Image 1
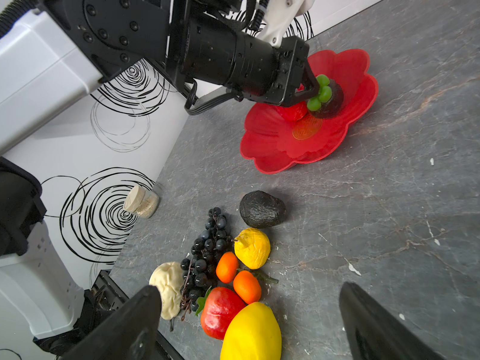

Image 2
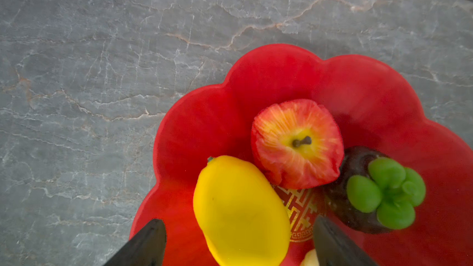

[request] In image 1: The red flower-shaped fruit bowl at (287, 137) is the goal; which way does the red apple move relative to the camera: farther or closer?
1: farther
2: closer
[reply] 1
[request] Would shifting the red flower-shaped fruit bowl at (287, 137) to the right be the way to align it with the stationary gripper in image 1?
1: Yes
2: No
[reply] 2
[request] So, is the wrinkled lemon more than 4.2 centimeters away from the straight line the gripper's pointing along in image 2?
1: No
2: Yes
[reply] 1
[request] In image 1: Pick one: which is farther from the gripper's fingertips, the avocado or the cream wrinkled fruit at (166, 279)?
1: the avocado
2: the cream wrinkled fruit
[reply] 2
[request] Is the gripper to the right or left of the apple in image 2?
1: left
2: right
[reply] 1
